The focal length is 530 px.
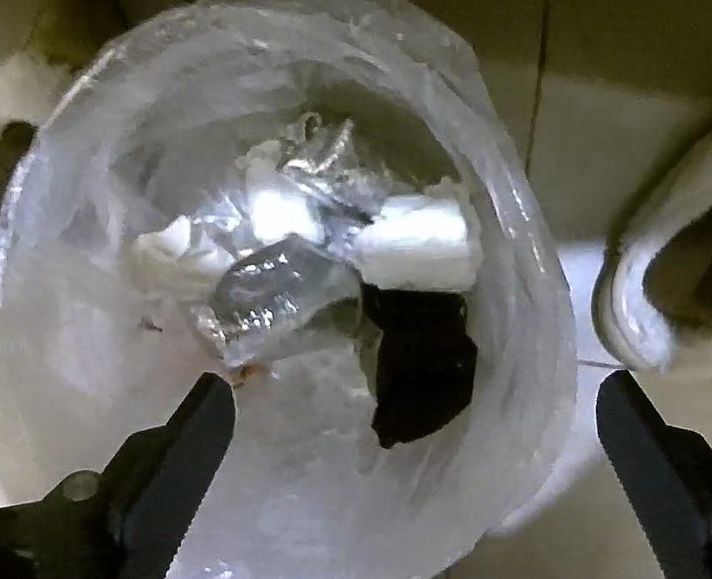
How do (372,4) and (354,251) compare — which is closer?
(372,4)

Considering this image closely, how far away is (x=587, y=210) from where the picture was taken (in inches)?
12.30

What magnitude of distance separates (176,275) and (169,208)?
0.050m

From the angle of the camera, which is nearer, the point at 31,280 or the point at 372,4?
the point at 372,4

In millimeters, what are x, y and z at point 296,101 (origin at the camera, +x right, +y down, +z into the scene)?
(-34, -102, 275)

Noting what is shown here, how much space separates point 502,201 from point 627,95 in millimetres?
215

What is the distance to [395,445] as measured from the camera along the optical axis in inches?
10.58

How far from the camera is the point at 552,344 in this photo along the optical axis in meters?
0.156

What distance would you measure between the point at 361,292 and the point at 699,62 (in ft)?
0.895

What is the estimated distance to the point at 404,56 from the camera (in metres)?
0.159

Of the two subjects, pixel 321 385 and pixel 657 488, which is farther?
pixel 321 385

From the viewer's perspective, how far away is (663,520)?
74mm

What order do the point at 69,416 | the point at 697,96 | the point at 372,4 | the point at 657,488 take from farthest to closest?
the point at 697,96 → the point at 69,416 → the point at 372,4 → the point at 657,488

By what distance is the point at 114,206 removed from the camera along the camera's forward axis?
0.263m

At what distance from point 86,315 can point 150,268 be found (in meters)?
0.056

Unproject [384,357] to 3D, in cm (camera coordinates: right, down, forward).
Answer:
(1.4, 3.3, 25.7)

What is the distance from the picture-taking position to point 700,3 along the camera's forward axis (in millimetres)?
265

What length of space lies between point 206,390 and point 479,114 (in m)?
0.112

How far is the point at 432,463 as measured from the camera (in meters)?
0.238

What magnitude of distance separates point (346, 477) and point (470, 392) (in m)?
0.082

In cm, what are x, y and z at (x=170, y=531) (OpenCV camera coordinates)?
(-3.5, 4.5, 8.6)

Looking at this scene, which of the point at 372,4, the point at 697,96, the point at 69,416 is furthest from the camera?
the point at 697,96

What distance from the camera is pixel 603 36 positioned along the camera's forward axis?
29.0 cm
